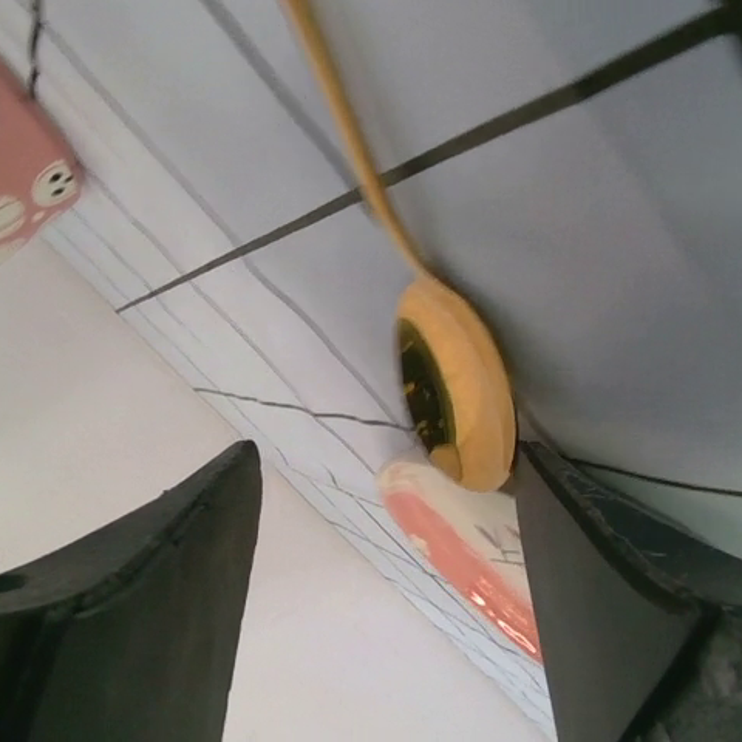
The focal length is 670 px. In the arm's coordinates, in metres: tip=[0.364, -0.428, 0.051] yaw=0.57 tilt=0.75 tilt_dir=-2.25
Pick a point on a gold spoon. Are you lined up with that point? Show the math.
Gold spoon: pixel (452, 385)
Spot straight below the gripper: (433, 402)
Gap right in the picture ≈ 0.004 m
Gap up in the picture ≈ 0.012 m
Picture right, in the arm's axes = (cos(yaw), sin(yaw)) = (cos(0.57), sin(0.57)) = (0.842, 0.540)
Picture up, in the arm's axes = (-sin(yaw), cos(yaw)) = (-0.540, 0.842)
Move = gap right × picture right + gap up × picture up = 0.004 × (0.842, 0.540) + 0.012 × (-0.540, 0.842) = (-0.003, 0.012) m
New position = tip + move = (0.364, -0.428) + (-0.003, 0.012) = (0.361, -0.416) m
Length of the move = √((-0.003)² + 0.012²) = 0.012 m
Lined up (within 0.02 m)? 0.012 < 0.02, so yes
